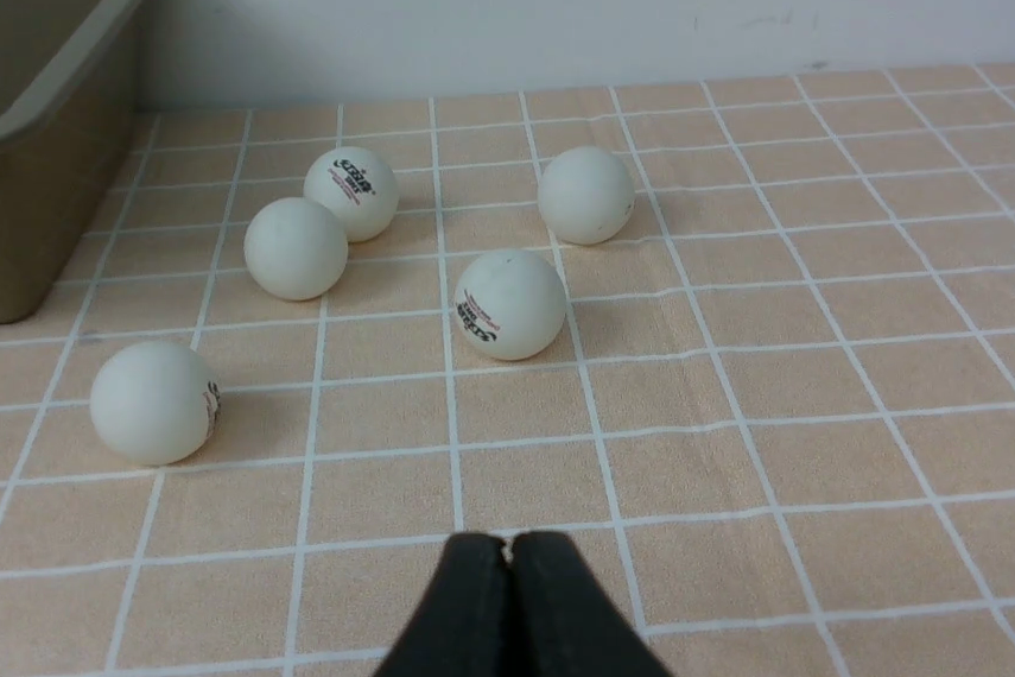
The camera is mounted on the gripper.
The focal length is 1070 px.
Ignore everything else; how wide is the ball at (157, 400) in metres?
0.039 m
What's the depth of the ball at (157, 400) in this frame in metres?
0.333 m
